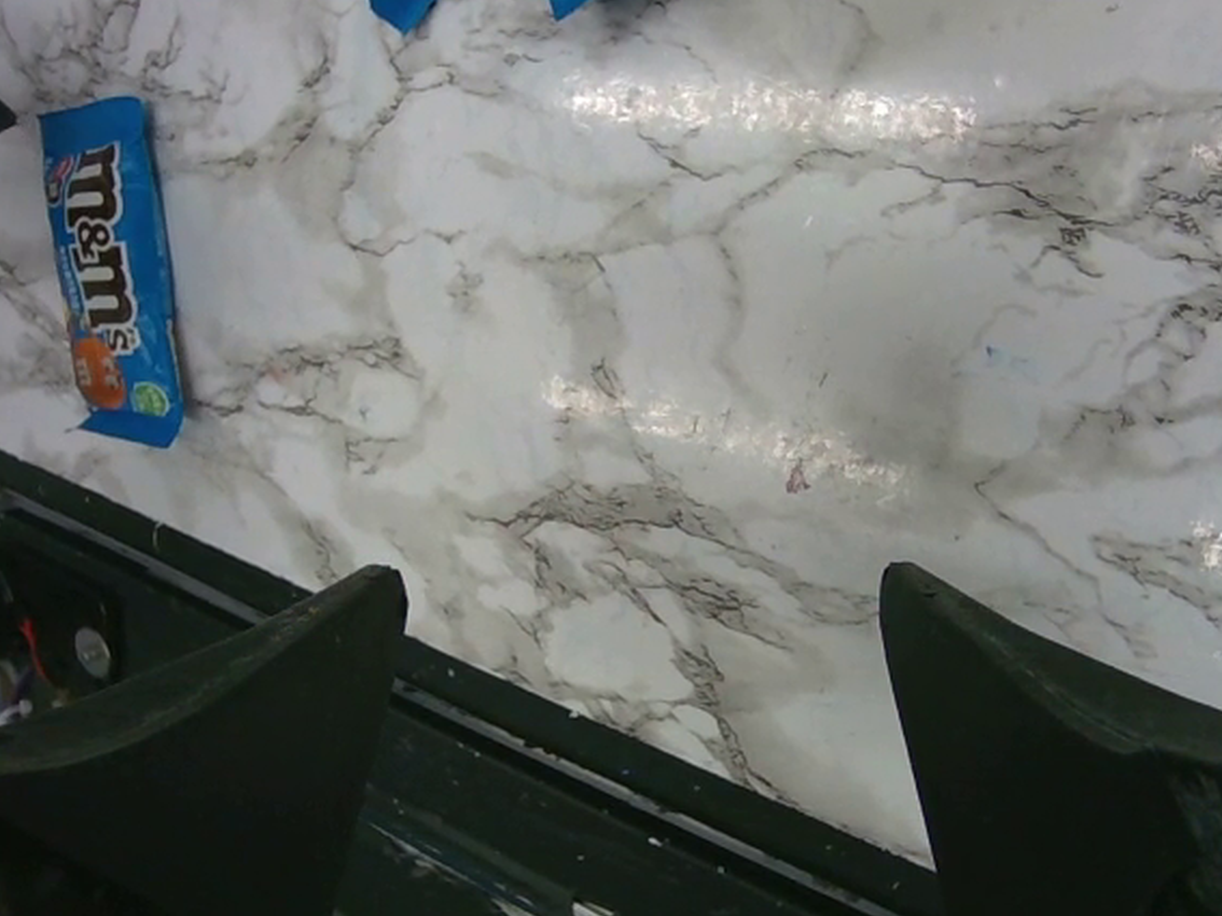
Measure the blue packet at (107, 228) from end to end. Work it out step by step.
True size ≈ 13.8 cm
Opposite edges: (88, 106), (142, 442)
Apparent size = √((142 − 88)² + (442 − 106)²) = 340 px
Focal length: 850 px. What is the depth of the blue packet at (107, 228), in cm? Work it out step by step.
Depth = focal length × true size ÷ apparent size = 850 × 13.8 ÷ 340 = 34.5 cm
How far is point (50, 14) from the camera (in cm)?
35.0
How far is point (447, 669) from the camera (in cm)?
33.4
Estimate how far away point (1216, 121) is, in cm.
18.3
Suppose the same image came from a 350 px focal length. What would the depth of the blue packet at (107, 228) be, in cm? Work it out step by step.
Depth = focal length × true size ÷ apparent size = 350 × 13.8 ÷ 340 = 14.2 cm
